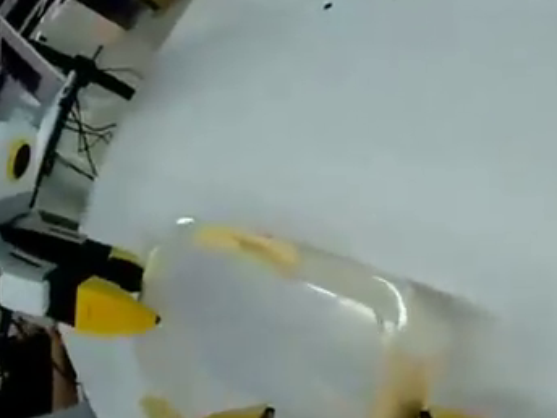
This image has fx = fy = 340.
How far is the spot at pixel 391,368 located from the spot at pixel 437,41? (in cm) Digits only. -> 23.1
Under 100 centimeters from the camera, the spot at pixel 148,132? True or false? -> true
distance camera the spot at pixel 293,311
(in cm) Digits only. -> 21.9
Can you tell how far the spot at pixel 89,34 is from the camera? (in cm) Digits only. -> 443.9
Give the depth of the spot at pixel 437,41 relative to the camera. (in cm) Digits only. -> 21.8
